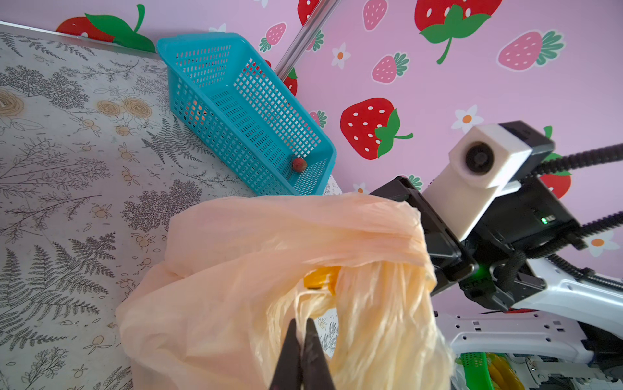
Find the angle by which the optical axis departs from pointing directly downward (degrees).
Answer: 55
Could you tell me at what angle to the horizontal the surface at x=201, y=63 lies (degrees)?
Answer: 75
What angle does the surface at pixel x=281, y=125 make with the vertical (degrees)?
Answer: 13
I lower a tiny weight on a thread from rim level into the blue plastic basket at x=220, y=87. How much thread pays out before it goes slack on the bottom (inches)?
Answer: 4.0
